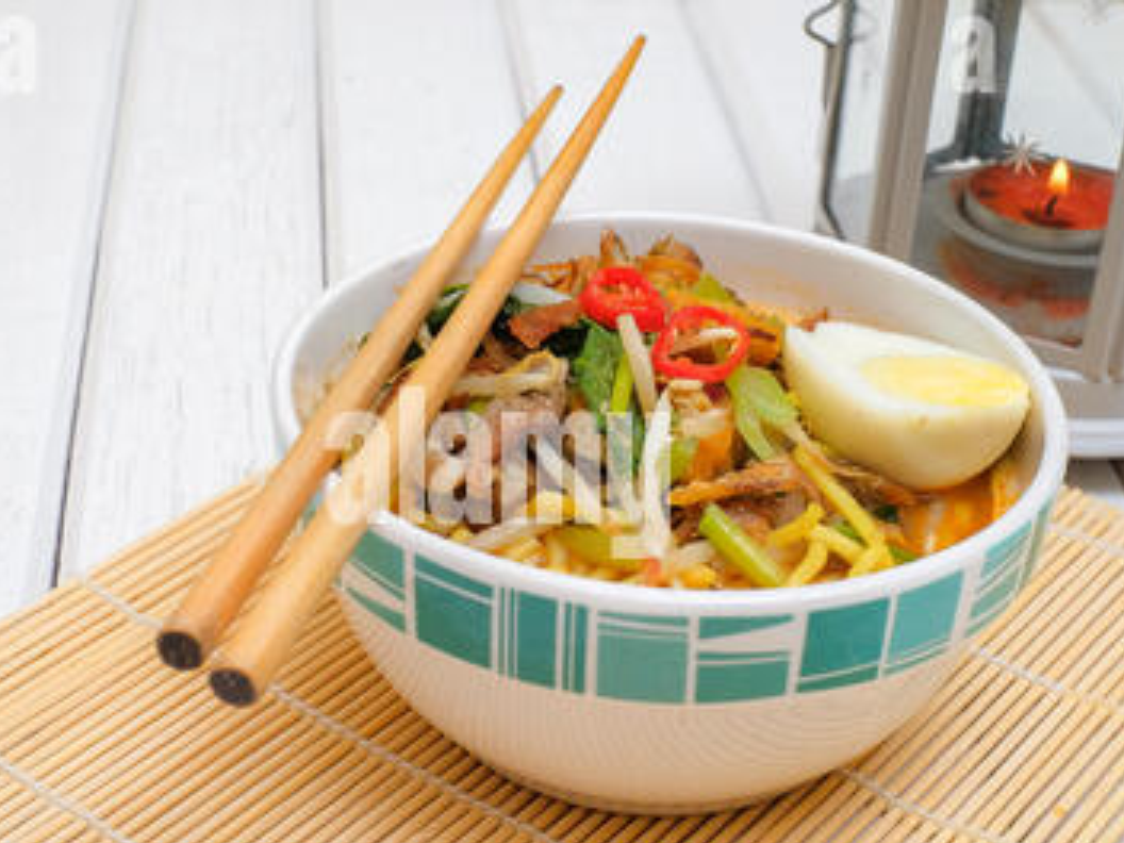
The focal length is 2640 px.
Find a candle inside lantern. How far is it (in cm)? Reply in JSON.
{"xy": [1042, 205], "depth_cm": 68.8}
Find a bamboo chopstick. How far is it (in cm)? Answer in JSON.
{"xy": [400, 432], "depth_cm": 51.9}
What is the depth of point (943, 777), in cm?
57.8
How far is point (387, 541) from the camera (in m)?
0.516
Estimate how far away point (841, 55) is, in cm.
76.0
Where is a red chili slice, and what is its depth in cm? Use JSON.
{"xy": [688, 362], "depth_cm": 57.3}
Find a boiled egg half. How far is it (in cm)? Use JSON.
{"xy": [905, 400], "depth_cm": 56.4}
